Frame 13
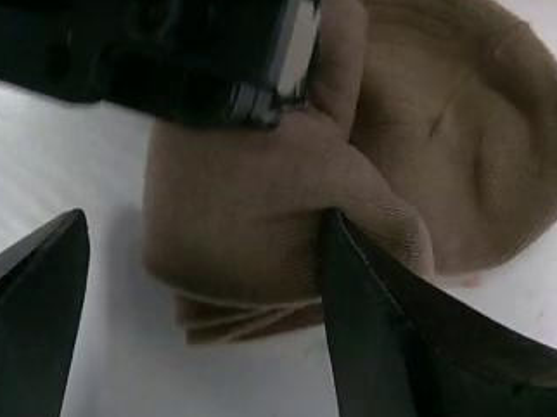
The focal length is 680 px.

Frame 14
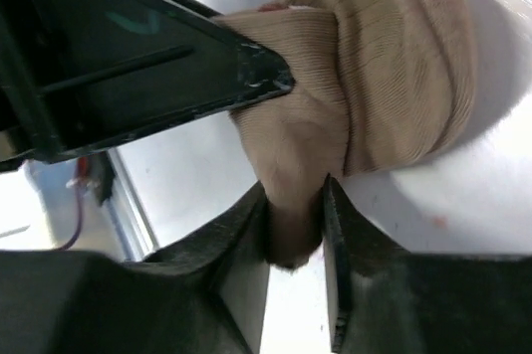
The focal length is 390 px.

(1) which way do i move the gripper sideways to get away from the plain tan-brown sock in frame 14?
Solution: left
